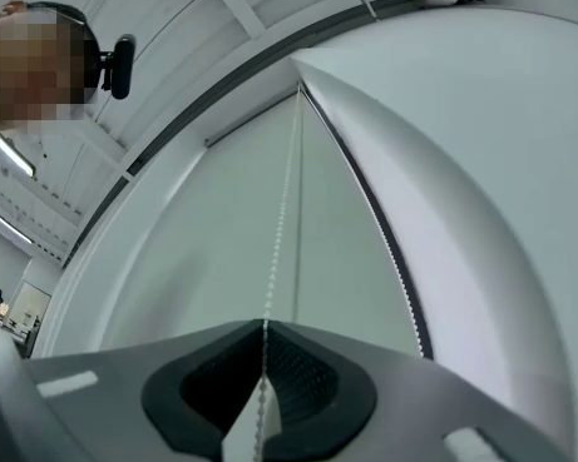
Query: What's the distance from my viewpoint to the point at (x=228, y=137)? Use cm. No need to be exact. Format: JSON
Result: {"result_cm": 105}
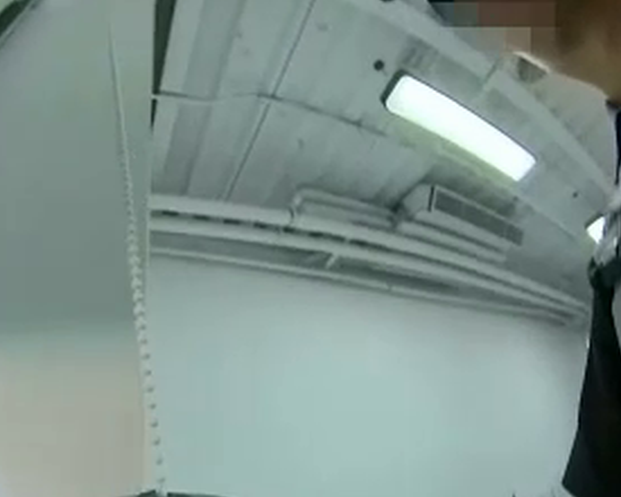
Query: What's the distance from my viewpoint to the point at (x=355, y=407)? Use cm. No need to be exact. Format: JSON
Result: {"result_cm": 221}
